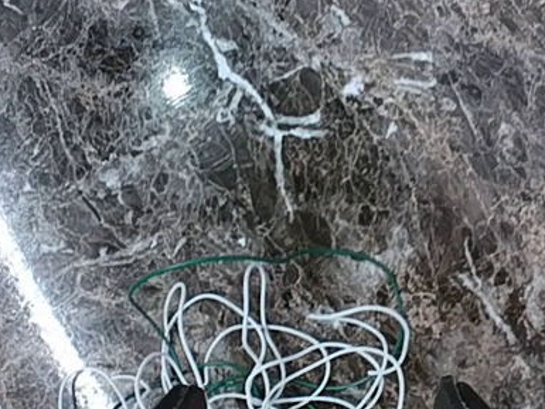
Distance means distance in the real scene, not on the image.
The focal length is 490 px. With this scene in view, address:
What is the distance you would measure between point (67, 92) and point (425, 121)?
0.202 metres

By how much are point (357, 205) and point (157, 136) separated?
110 millimetres

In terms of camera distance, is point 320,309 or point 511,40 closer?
point 320,309

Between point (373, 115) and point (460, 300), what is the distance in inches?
4.19

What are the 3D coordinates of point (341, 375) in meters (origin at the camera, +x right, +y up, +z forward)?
(0.032, -0.083, 0.223)

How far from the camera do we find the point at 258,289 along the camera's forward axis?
0.764 ft

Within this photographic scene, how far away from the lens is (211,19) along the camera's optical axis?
0.867 feet

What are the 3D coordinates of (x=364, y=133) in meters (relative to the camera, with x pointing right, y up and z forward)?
(0.048, 0.037, 0.247)

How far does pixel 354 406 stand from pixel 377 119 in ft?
0.480

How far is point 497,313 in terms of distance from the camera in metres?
0.224

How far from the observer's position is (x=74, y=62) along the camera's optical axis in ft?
0.862

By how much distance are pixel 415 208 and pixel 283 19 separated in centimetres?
12.9

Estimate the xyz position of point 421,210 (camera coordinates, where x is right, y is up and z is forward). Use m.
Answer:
(0.075, -0.003, 0.237)

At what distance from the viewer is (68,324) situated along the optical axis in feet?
0.764

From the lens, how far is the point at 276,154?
0.246 m

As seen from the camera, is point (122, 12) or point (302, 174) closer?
point (302, 174)

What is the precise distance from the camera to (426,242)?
9.19 inches

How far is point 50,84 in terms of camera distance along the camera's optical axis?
261mm

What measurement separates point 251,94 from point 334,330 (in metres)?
0.129

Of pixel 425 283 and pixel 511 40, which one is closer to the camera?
pixel 425 283

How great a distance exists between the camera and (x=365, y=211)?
0.782 ft
